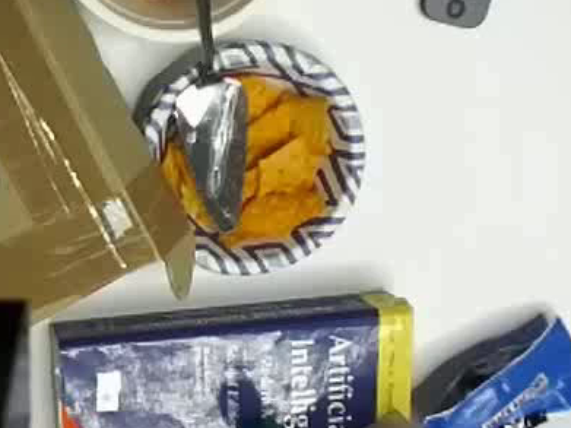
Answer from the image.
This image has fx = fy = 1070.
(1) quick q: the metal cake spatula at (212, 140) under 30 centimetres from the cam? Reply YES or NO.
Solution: NO
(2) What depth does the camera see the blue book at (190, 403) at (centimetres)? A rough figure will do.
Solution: 71
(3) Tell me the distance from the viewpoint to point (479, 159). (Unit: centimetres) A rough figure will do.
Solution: 77
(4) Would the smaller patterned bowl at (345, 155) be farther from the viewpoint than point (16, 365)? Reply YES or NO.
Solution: YES
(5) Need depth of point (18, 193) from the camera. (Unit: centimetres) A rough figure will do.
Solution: 62
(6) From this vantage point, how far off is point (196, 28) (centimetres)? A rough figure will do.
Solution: 65
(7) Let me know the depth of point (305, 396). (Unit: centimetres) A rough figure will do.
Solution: 74
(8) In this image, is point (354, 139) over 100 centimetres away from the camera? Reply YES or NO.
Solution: NO
